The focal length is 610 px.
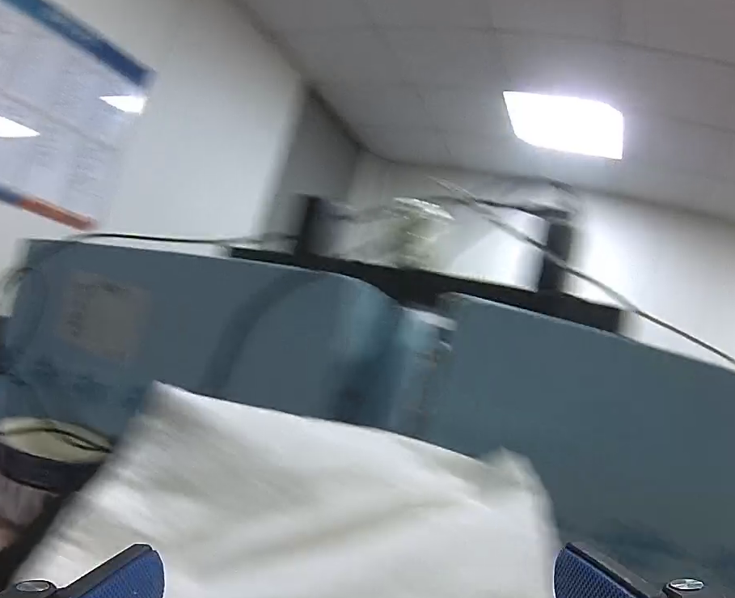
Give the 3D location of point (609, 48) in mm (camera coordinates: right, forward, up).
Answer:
(1076, 2430, 1175)

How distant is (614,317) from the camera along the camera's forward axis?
1.512 ft

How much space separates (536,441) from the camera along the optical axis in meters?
0.414

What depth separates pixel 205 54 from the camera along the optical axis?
2.785 m

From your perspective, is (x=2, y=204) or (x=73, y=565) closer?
(x=73, y=565)

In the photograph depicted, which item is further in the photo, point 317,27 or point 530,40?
point 317,27

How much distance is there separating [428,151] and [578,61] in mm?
1684

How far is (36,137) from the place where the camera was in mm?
2049

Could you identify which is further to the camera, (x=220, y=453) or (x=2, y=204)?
(x=2, y=204)

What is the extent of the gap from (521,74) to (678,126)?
2.845ft

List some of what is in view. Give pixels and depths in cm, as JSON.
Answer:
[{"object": "white folded cloth", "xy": [311, 557], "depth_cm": 25.3}]

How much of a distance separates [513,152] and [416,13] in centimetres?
140.8

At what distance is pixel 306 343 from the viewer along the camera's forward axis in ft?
1.590

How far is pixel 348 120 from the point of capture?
160.59 inches

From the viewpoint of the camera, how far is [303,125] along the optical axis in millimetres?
3706

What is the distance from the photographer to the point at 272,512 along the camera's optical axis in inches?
10.84

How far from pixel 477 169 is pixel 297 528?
4177 mm

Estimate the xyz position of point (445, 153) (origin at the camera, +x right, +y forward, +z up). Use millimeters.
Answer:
(545, 4155, 1036)
